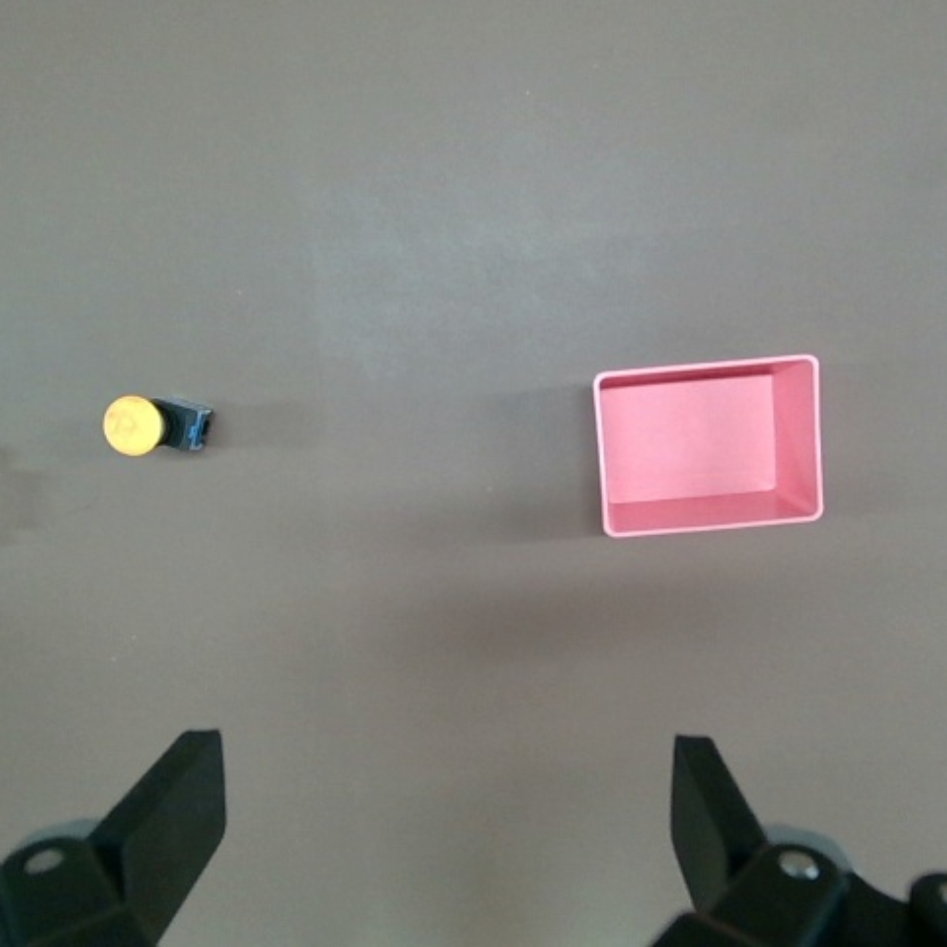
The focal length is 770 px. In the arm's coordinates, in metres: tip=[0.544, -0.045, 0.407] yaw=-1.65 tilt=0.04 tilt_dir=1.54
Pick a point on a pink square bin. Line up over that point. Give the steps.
Pink square bin: pixel (709, 444)
Going straight down, the gripper lands at: (508, 491)
Offset right in the image ≈ 0.149 m
Offset up in the image ≈ 0.033 m
Image right, in the arm's axes = (cos(yaw), sin(yaw)) = (cos(-1.65), sin(-1.65)) = (-0.079, -0.997)
Image up, in the arm's axes = (-sin(yaw), cos(yaw)) = (0.997, -0.079)
Move = offset right × image right + offset up × image up = 0.149 × (-0.079, -0.997) + 0.033 × (0.997, -0.079) = (0.021, -0.151) m
Target = tip + move = (0.544, -0.045) + (0.021, -0.151) = (0.565, -0.196) m
Distance to move = √(0.021² + (-0.151)²) = 0.152 m
Lined up before the move (within 0.02 m)? 0.152 ≥ 0.02, so no
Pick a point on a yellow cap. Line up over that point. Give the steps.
Yellow cap: pixel (135, 423)
Going straight down, the gripper lands at: (508, 491)
Offset right in the image ≈ -0.238 m
Offset up in the image ≈ 0.059 m
Image right, in the arm's axes = (cos(yaw), sin(yaw)) = (cos(-1.65), sin(-1.65)) = (-0.079, -0.997)
Image up, in the arm's axes = (-sin(yaw), cos(yaw)) = (0.997, -0.079)
Move = offset right × image right + offset up × image up = -0.238 × (-0.079, -0.997) + 0.059 × (0.997, -0.079) = (0.078, 0.233) m
Target = tip + move = (0.544, -0.045) + (0.078, 0.233) = (0.622, 0.188) m
Distance to move = √(0.078² + 0.233²) = 0.246 m
Lined up before the move (within 0.02 m)? 0.246 ≥ 0.02, so no
